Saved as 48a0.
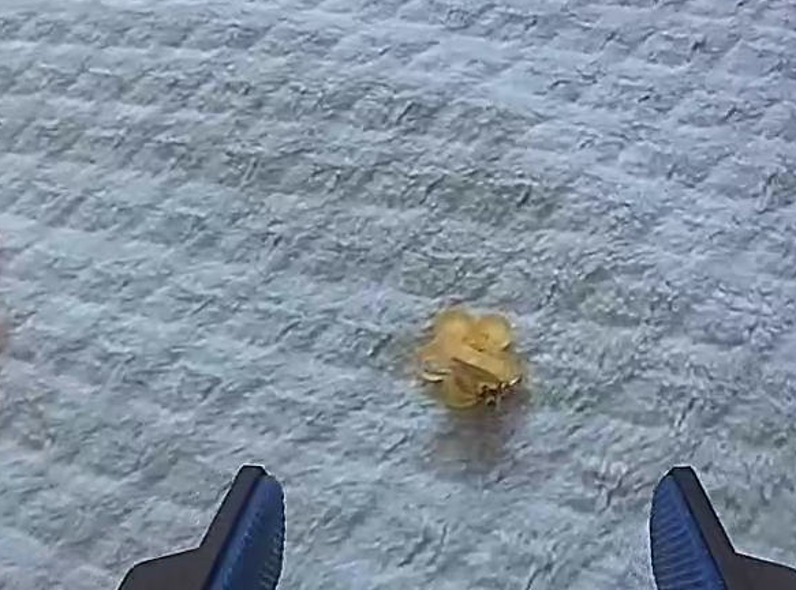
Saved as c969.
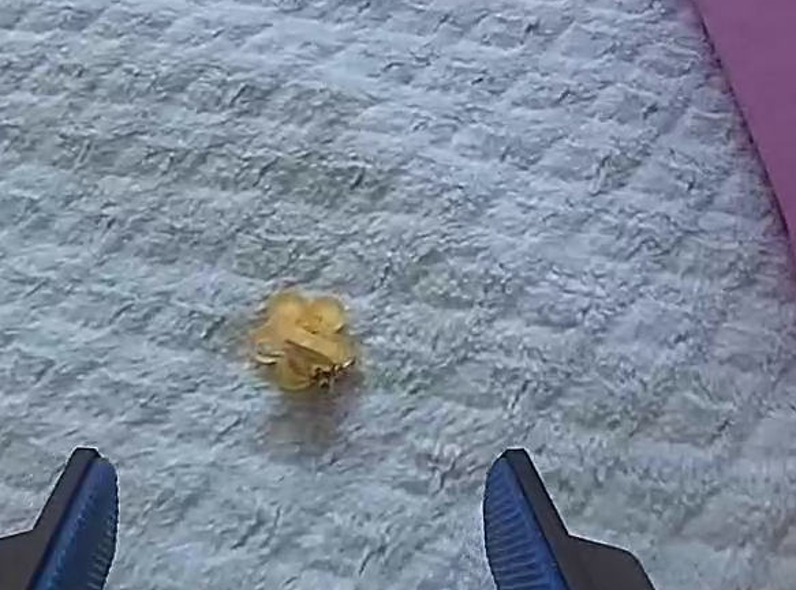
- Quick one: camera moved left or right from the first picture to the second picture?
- right
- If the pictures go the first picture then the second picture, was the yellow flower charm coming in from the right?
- yes
